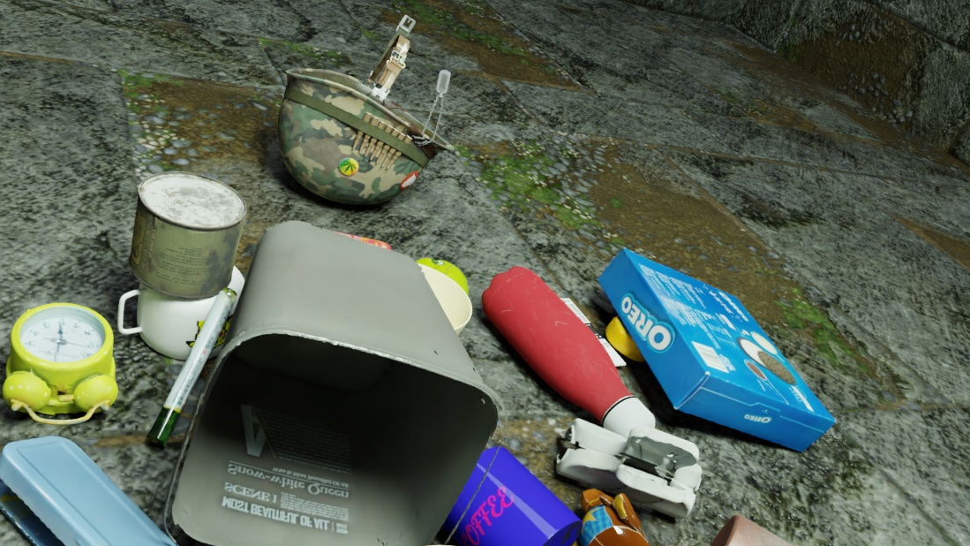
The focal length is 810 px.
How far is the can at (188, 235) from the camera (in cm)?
69.9
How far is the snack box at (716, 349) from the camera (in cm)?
92.8
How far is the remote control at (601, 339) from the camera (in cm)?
95.2
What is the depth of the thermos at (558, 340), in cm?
84.4
